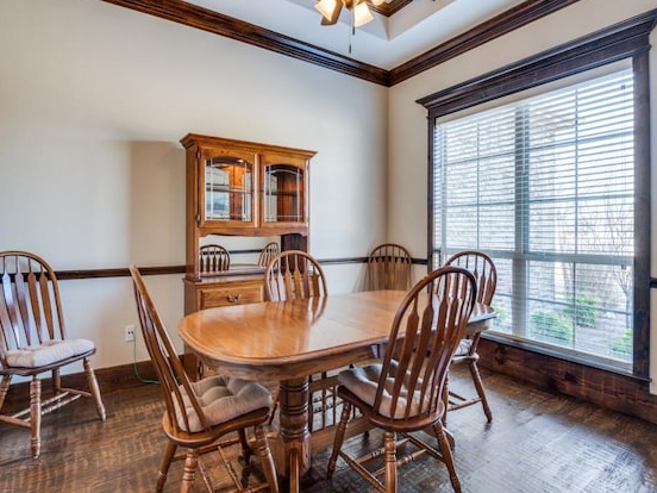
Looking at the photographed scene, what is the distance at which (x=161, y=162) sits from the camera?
283cm

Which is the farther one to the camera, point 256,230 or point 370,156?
point 370,156

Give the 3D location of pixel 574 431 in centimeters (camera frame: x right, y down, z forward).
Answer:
(141, 106, 225)

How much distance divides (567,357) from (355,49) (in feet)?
10.4

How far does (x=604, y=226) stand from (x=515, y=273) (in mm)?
708

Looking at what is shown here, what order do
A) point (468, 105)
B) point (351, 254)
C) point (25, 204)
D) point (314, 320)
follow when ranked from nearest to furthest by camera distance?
point (314, 320) < point (25, 204) < point (468, 105) < point (351, 254)

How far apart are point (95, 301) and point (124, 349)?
0.41m

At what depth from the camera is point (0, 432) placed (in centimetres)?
211

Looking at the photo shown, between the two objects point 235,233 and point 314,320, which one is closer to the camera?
point 314,320

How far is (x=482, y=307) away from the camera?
2.11 meters

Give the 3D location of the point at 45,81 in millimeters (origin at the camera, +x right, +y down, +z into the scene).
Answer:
(-1886, -1101, 2420)

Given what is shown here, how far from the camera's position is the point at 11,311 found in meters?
2.17

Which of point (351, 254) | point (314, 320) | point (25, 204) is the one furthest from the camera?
point (351, 254)

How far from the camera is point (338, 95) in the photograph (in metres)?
3.82

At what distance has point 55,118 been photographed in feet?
8.05

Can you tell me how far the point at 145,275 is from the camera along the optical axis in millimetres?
2804

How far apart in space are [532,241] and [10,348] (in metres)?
3.60

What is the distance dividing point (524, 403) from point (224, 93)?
326 cm

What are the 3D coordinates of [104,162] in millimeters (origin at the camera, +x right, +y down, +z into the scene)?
(-1606, -602, 2629)

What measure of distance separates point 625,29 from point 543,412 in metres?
2.47

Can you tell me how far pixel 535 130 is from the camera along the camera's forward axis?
2.92 metres

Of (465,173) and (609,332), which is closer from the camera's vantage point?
(609,332)

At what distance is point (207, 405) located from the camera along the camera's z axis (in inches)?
58.2
